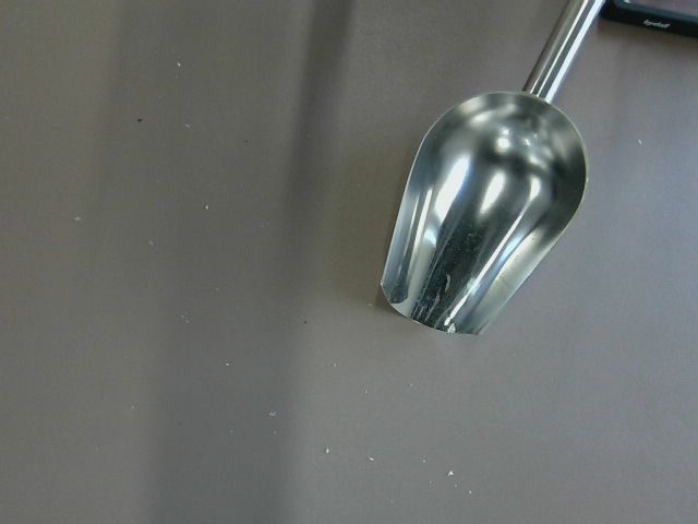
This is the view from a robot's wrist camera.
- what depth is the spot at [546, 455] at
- The spot at [546, 455] sits about 0.327m away.
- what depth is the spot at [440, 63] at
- The spot at [440, 63] sits about 0.325m away.
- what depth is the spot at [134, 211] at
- The spot at [134, 211] sits about 0.326m away.
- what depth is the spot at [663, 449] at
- The spot at [663, 449] sits about 0.327m away.
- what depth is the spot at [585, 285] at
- The spot at [585, 285] sits about 0.326m away.
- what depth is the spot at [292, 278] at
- The spot at [292, 278] sits about 0.326m away.
